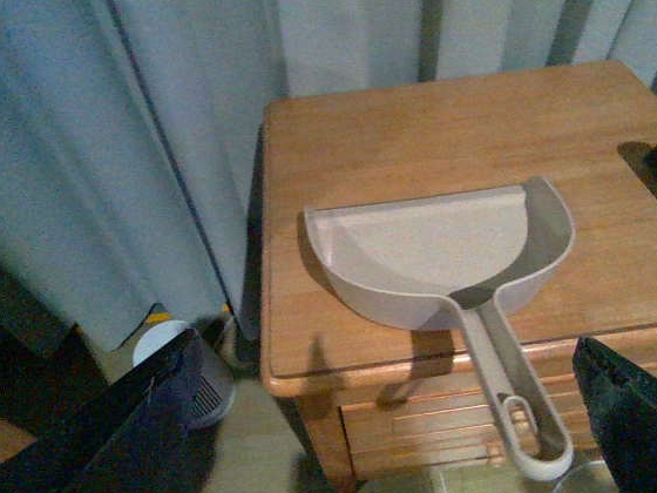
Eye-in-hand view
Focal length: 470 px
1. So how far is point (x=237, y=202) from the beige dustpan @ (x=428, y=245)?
approx. 0.360 metres
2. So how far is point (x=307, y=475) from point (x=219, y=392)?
approx. 0.206 metres
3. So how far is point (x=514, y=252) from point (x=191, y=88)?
approx. 0.395 metres
